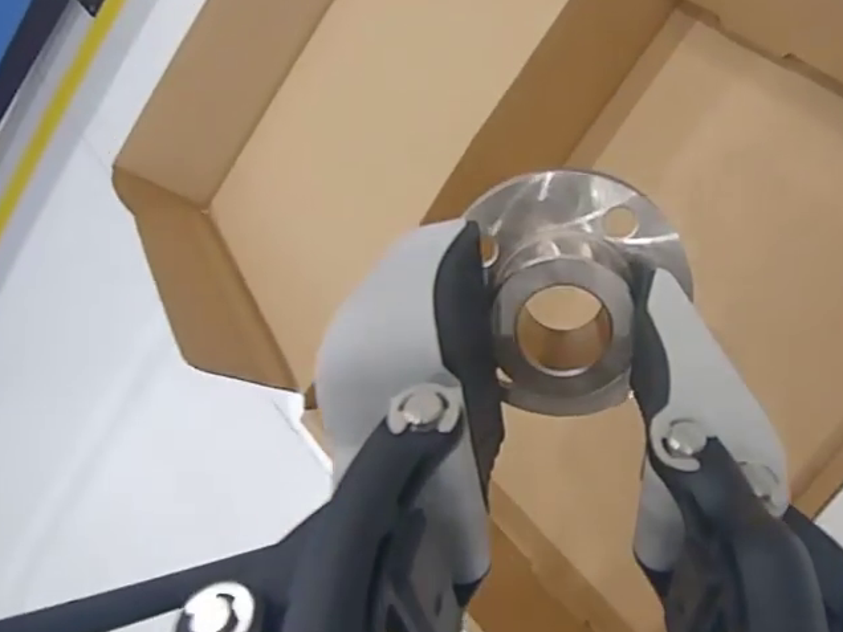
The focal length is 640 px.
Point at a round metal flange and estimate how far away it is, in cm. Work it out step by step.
Position in the image: (554, 229)
Endpoints: (561, 170), (612, 404)
Size in the image = √((612 − 561)² + (404 − 170)²) = 239 px
Real size ≈ 5.0 cm
Distance = focal length × real size / size in the image = 640 × 5.0 / 239 = 13.4 cm
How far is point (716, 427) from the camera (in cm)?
9.4
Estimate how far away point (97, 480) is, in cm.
106.0
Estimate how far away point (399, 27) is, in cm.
34.4
